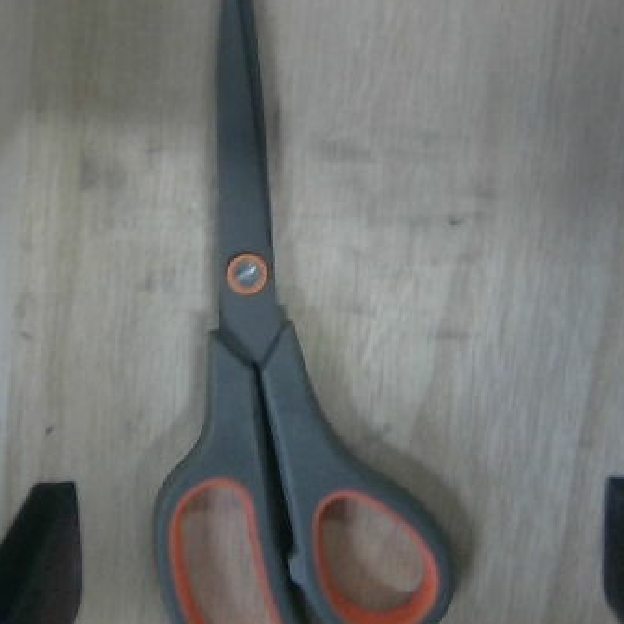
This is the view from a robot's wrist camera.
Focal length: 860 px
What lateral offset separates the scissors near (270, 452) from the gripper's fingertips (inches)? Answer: Left by 0.5 inches
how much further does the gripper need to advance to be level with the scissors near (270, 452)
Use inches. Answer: About 2.7 inches
